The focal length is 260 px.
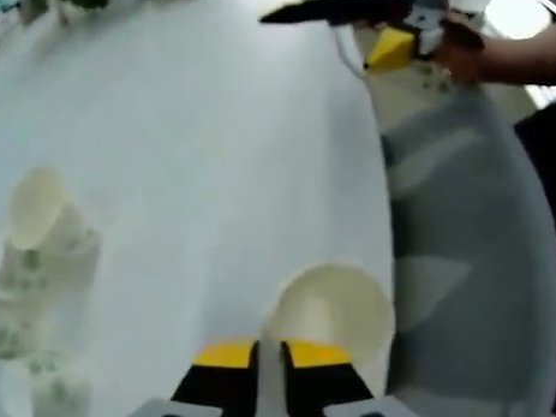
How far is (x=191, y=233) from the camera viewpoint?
0.763ft

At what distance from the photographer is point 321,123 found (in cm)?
32.1

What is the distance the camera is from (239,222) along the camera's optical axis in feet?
0.81

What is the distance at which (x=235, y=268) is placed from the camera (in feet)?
0.75

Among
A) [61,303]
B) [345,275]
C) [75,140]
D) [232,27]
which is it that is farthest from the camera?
[232,27]

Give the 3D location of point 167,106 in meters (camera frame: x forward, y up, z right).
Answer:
(0.294, 0.137, -0.141)

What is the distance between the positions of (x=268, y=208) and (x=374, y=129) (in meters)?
0.20

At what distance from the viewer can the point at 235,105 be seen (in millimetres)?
310

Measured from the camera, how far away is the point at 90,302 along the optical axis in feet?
0.61

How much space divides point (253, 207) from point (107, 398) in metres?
0.25

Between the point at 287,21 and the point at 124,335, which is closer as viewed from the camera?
the point at 124,335

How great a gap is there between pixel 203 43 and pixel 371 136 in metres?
0.32

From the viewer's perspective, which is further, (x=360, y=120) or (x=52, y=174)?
(x=360, y=120)

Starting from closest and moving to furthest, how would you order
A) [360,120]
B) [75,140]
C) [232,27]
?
[75,140] < [360,120] < [232,27]

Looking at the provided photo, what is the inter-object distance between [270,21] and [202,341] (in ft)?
1.03

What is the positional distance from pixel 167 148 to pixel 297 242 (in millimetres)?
178

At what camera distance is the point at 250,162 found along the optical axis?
276 mm

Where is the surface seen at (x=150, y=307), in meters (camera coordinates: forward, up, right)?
(0.198, -0.087, -0.115)

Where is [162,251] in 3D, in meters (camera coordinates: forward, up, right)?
(0.220, -0.039, -0.108)

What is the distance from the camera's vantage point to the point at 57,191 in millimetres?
144

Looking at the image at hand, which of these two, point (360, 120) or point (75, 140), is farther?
point (360, 120)

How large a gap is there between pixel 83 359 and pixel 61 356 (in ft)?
0.10

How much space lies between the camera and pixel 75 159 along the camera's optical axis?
241mm
